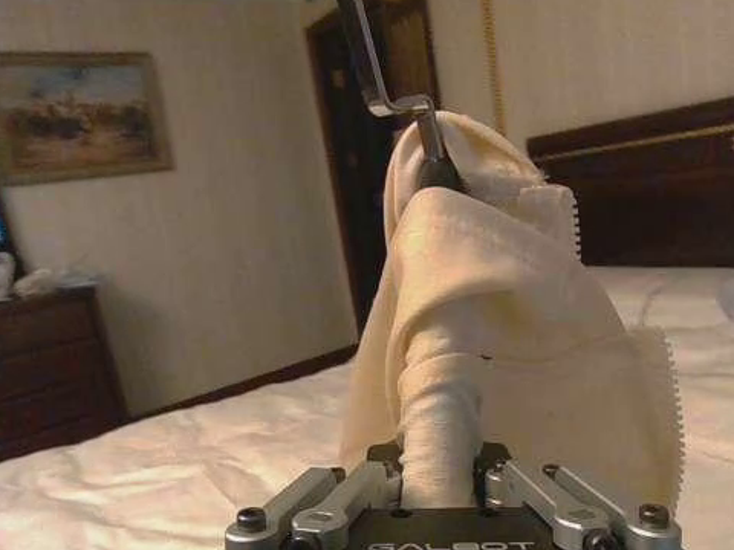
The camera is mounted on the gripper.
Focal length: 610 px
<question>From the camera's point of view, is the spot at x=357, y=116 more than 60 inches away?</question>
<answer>Yep.</answer>
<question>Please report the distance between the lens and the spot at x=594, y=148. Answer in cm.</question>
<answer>221.2 centimeters.</answer>
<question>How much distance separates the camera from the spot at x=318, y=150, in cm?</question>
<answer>400.3 centimeters.</answer>
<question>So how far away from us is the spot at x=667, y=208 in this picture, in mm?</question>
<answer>2028 millimeters.</answer>
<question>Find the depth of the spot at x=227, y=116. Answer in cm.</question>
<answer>367.3 centimeters.</answer>
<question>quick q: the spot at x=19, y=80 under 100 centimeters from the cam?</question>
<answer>Nope.</answer>
